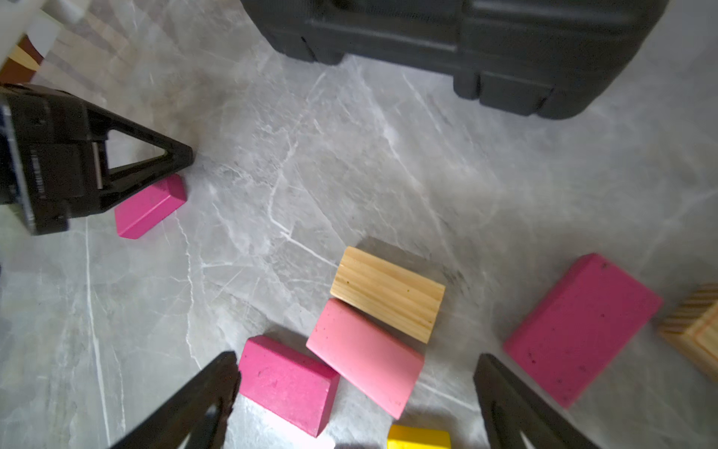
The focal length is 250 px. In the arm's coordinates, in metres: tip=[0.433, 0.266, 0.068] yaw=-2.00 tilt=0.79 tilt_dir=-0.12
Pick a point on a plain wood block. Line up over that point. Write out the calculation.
Plain wood block: pixel (388, 293)
Where the gripper would land: (382, 348)
Error right in the image ~ 0.004 m
Error up in the image ~ 0.027 m
Image right, in the arm's axes = (cos(yaw), sin(yaw)) = (cos(-2.00), sin(-2.00)) = (-0.416, -0.909)
Image up, in the arm's axes = (-sin(yaw), cos(yaw)) = (0.909, -0.416)
Move = error right * image right + error up * image up = 0.004 * (-0.416, -0.909) + 0.027 * (0.909, -0.416) = (0.023, -0.015) m
Goal = tip + move = (0.433, 0.266) + (0.023, -0.015) = (0.456, 0.251) m
Distance to move = sqrt(0.023**2 + (-0.015)**2) = 0.027 m
Lined up to begin with (within 0.02 m)? 0.027 >= 0.02, so no
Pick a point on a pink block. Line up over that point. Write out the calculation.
Pink block: pixel (365, 357)
Where the gripper would land: (382, 348)
Error right in the image ~ -0.010 m
Error up in the image ~ -0.005 m
Image right, in the arm's axes = (cos(yaw), sin(yaw)) = (cos(-2.00), sin(-2.00)) = (-0.416, -0.909)
Image up, in the arm's axes = (-sin(yaw), cos(yaw)) = (0.909, -0.416)
Move = error right * image right + error up * image up = -0.010 * (-0.416, -0.909) + (-0.005) * (0.909, -0.416) = (0.000, 0.011) m
Goal = tip + move = (0.433, 0.266) + (0.000, 0.011) = (0.433, 0.277) m
Distance to move = sqrt(0.000**2 + 0.011**2) = 0.011 m
Lined up to begin with (within 0.02 m)? 0.011 < 0.02, so yes
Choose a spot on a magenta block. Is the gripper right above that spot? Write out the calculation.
Magenta block: pixel (287, 384)
Where the gripper would land: (382, 348)
Error right in the image ~ -0.057 m
Error up in the image ~ -0.022 m
Image right, in the arm's axes = (cos(yaw), sin(yaw)) = (cos(-2.00), sin(-2.00)) = (-0.416, -0.909)
Image up, in the arm's axes = (-sin(yaw), cos(yaw)) = (0.909, -0.416)
Move = error right * image right + error up * image up = -0.057 * (-0.416, -0.909) + (-0.022) * (0.909, -0.416) = (0.004, 0.061) m
Goal = tip + move = (0.433, 0.266) + (0.004, 0.061) = (0.437, 0.327) m
Distance to move = sqrt(0.004**2 + 0.061**2) = 0.061 m
Lined up (within 0.02 m)? 0.061 >= 0.02, so no
